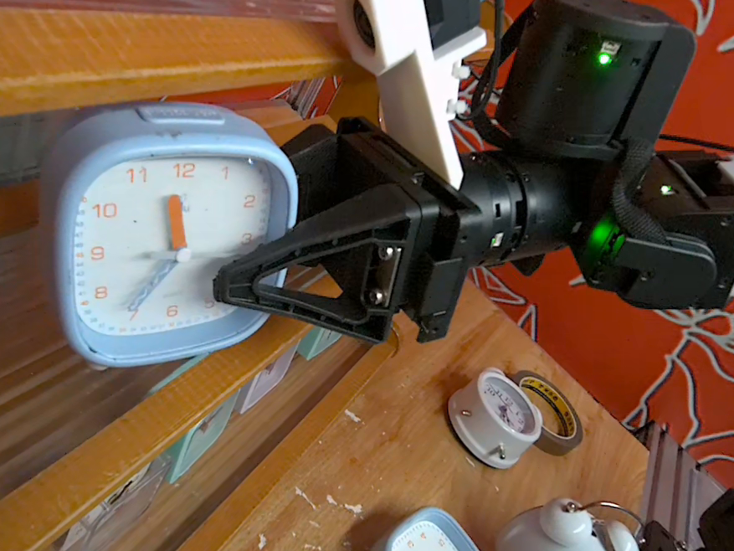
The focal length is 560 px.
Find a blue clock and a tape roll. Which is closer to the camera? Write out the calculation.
Blue clock: pixel (166, 180), depth ≈ 20.5 cm
Tape roll: pixel (562, 431), depth ≈ 66.4 cm
Compare the depths: 20.5 < 66.4
Closer: blue clock
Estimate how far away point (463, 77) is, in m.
0.233
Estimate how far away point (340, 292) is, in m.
0.274
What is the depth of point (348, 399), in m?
0.502
